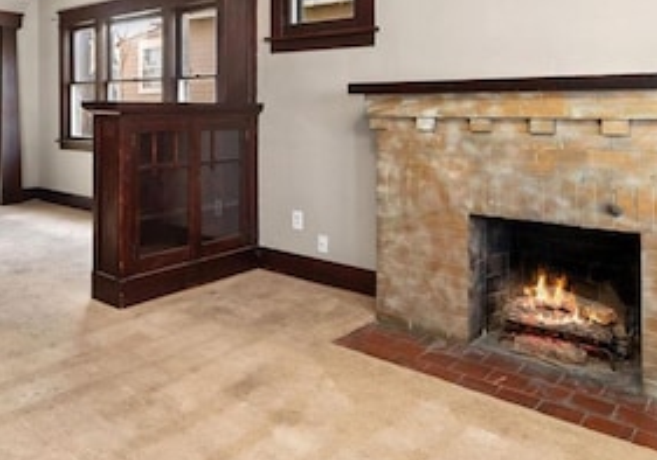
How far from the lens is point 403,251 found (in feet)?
11.4

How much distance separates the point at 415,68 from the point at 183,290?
2030 mm

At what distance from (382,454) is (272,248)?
2.35 meters

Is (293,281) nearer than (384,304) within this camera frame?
No

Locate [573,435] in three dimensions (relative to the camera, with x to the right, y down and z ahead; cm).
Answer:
(86, 72, 259)

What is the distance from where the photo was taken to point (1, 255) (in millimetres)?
4544

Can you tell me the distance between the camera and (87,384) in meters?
2.62

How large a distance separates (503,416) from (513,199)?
3.27 ft

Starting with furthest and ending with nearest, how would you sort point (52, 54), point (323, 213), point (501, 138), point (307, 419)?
point (52, 54), point (323, 213), point (501, 138), point (307, 419)

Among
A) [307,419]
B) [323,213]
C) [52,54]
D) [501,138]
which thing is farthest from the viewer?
[52,54]

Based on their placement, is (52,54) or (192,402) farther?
(52,54)

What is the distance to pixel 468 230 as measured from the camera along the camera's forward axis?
326cm

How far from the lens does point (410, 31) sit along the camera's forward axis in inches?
144

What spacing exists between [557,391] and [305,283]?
1.79 metres

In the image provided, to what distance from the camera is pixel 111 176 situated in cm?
356

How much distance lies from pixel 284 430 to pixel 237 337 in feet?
3.04

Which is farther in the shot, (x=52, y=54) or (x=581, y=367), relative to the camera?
(x=52, y=54)

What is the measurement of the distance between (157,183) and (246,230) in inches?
35.4

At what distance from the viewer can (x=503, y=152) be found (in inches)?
122

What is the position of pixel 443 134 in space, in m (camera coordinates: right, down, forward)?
(0.56, -0.52, 3.25)

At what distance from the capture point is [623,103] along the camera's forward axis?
2.77 meters

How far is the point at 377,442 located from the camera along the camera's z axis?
2410 mm

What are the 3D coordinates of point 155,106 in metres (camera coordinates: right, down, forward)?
(-1.13, -0.80, 3.69)
